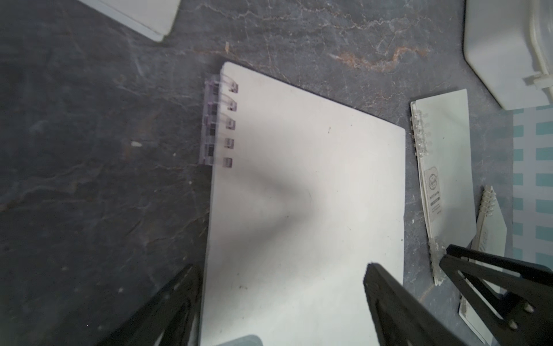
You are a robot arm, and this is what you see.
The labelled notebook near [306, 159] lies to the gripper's right.
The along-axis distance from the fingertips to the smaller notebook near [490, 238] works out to 7.2 inches.
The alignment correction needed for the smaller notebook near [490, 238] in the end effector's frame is 14.4 inches to the right and 6.5 inches down.
